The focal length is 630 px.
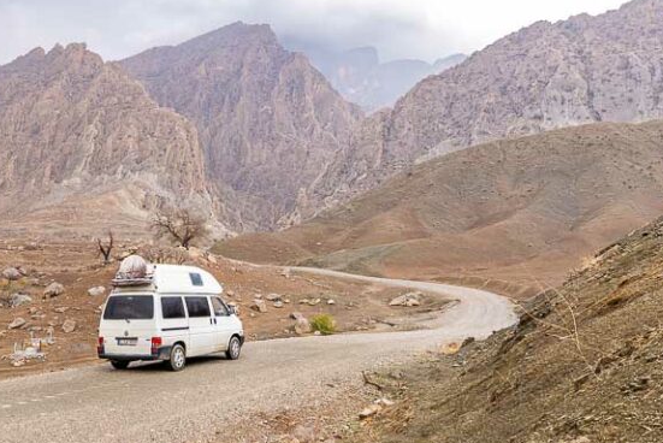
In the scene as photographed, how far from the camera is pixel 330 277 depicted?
5312 centimetres

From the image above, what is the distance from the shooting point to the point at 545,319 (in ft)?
35.5

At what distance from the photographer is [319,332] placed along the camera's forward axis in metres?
25.5

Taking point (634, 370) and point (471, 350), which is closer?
point (634, 370)

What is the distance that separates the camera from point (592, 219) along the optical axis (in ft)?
274

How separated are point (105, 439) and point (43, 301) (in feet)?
63.0

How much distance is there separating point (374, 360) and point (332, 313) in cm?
1587

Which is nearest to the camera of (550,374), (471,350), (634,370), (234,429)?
(634,370)

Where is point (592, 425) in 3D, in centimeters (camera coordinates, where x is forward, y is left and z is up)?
(461, -181, -145)

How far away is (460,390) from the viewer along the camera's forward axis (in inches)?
379

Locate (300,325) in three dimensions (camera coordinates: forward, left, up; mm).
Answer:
(25601, 1325, -4311)

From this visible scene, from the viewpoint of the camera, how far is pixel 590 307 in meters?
9.83

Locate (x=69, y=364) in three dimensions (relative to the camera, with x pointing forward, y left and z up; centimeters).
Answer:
(1776, 792, -430)

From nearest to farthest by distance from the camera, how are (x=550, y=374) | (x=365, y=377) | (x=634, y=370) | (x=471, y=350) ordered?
(x=634, y=370) → (x=550, y=374) → (x=365, y=377) → (x=471, y=350)

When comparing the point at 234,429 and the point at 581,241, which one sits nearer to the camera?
the point at 234,429

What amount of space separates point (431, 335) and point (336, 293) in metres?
15.3

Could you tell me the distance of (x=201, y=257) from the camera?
3423 centimetres

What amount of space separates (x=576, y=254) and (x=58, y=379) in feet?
209

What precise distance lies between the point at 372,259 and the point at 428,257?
20.4ft

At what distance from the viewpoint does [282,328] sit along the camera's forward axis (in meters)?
25.9

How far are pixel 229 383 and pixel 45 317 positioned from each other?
13771mm

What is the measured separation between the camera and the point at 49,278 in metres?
33.2

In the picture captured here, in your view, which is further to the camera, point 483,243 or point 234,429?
point 483,243
